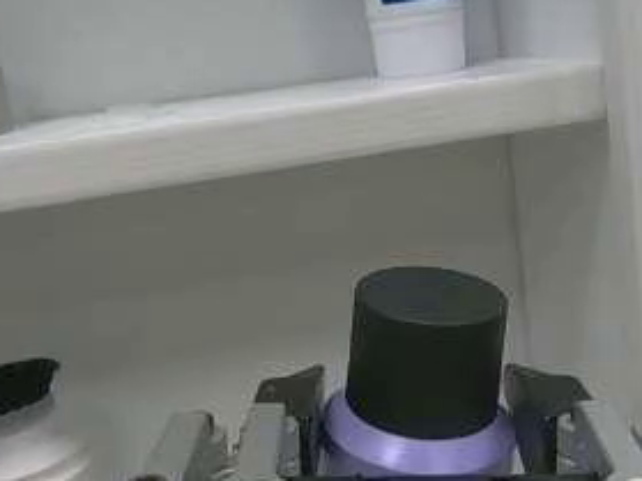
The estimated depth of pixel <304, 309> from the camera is 373 millimetres.
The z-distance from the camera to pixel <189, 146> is 263 millimetres.
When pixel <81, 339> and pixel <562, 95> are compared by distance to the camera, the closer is pixel <562, 95>.
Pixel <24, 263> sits 348 millimetres from the camera.
